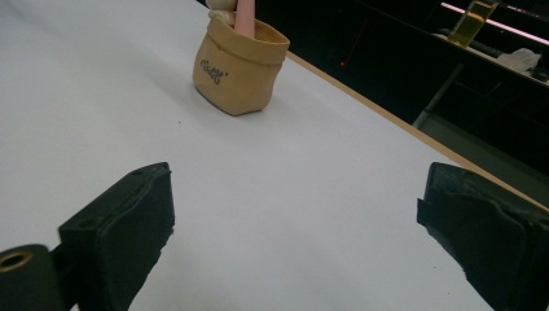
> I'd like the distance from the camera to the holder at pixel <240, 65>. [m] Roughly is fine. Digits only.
0.25
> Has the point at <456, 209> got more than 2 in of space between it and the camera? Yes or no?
yes
